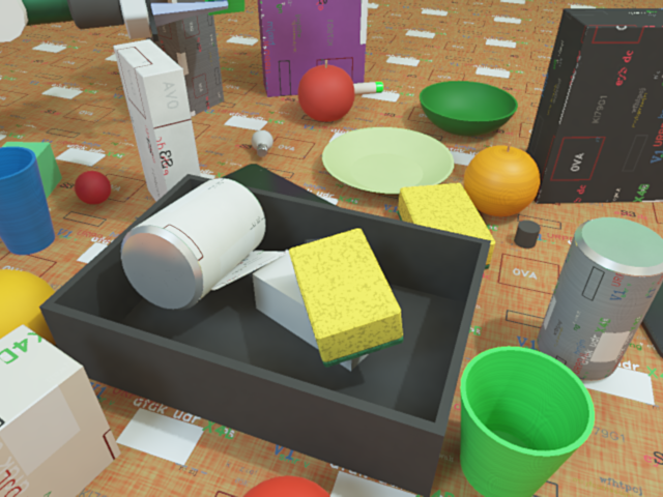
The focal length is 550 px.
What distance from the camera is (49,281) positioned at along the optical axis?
1.753 feet

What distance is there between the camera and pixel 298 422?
0.370 meters

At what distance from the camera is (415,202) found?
0.580 m

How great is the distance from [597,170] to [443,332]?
292 millimetres

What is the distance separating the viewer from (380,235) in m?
0.498

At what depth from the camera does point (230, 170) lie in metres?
0.697

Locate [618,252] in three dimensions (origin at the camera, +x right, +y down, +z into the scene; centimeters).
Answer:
(20.1, 0.2, 38.1)

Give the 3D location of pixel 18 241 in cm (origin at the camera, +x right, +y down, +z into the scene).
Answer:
(-31.4, -0.7, 55.1)

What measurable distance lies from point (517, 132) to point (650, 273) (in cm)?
45.9

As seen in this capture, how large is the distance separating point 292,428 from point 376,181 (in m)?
0.368

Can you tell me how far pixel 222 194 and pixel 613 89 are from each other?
40.8 centimetres

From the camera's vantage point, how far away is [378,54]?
1.027 m

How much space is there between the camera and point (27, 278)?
1.424 feet

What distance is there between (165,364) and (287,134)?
462 mm

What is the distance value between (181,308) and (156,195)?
0.780 feet

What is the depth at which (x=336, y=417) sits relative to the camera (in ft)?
1.149

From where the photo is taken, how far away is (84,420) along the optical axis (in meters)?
0.349

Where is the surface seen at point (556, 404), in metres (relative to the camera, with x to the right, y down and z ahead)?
(0.150, 0.104, 0.363)
